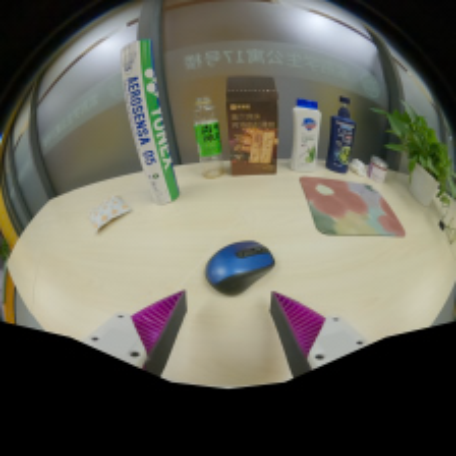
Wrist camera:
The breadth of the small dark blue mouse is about 52 mm.
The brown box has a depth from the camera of 325 mm.
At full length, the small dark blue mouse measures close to 80 mm.
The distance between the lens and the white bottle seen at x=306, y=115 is 335 mm.
